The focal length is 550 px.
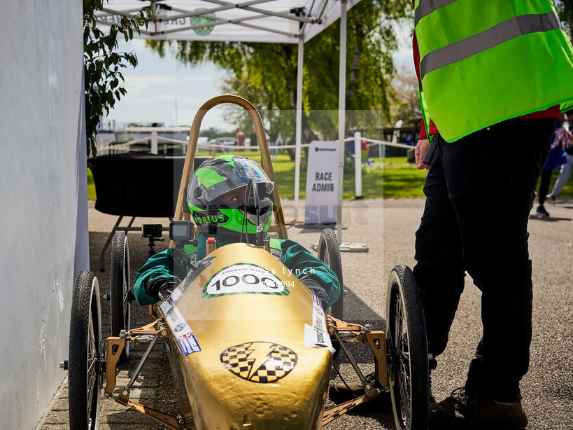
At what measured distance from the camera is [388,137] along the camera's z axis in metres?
37.4

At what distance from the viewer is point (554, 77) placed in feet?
6.68

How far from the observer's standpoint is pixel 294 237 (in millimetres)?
7952

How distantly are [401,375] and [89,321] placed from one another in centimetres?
128

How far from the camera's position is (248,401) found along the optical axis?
1.56 metres

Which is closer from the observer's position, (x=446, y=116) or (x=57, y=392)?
(x=446, y=116)

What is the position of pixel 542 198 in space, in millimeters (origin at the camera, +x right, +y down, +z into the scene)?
(4653, -299, 10131)

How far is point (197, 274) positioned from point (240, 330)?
0.52 meters

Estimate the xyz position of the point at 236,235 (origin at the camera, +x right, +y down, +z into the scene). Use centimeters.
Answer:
(-25, 10, 276)

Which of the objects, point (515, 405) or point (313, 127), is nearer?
point (515, 405)

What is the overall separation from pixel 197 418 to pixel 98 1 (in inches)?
153

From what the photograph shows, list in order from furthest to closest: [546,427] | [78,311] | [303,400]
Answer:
1. [546,427]
2. [78,311]
3. [303,400]

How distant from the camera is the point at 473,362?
8.24ft

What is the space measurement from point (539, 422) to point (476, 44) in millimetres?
1833

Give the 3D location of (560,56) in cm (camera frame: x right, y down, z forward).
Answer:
(101, -58, 205)

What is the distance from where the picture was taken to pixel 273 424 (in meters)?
1.54

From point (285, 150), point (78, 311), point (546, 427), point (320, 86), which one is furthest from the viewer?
point (320, 86)

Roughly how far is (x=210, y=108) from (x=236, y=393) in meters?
2.32

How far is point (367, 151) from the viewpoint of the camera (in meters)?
14.6

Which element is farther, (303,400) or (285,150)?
(285,150)

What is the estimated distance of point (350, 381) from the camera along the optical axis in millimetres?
3131

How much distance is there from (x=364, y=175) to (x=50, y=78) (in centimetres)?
1139

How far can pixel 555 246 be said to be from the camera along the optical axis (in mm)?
7479
